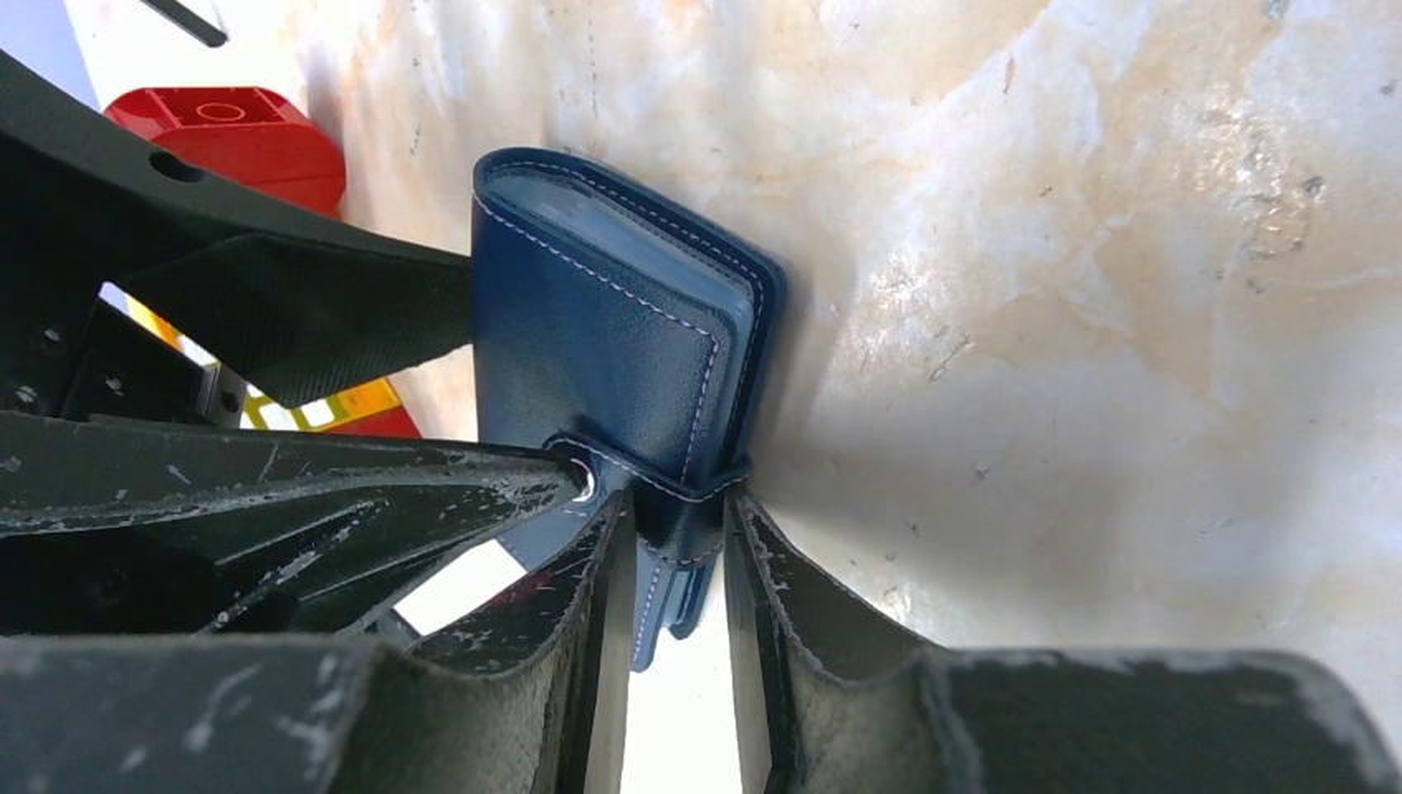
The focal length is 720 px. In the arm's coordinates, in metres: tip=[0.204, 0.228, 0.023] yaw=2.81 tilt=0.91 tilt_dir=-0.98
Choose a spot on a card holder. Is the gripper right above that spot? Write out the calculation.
Card holder: at (625, 296)
Going straight down, the gripper lands at: (682, 500)
Offset right in the picture ≈ -0.005 m
Offset up in the picture ≈ 0.044 m
Picture right, in the arm's axes = (cos(yaw), sin(yaw)) = (cos(2.81), sin(2.81)) = (-0.946, 0.326)
Picture up, in the arm's axes = (-sin(yaw), cos(yaw)) = (-0.326, -0.946)
Move = offset right · picture right + offset up · picture up = -0.005 · (-0.946, 0.326) + 0.044 · (-0.326, -0.946) = (-0.010, -0.043) m
Goal = tip + move = (0.204, 0.228) + (-0.010, -0.043) = (0.194, 0.185) m
Length of the move = √((-0.010)² + (-0.043)²) = 0.044 m
Lined up (within 0.02 m)? 0.044 ≥ 0.02, so no
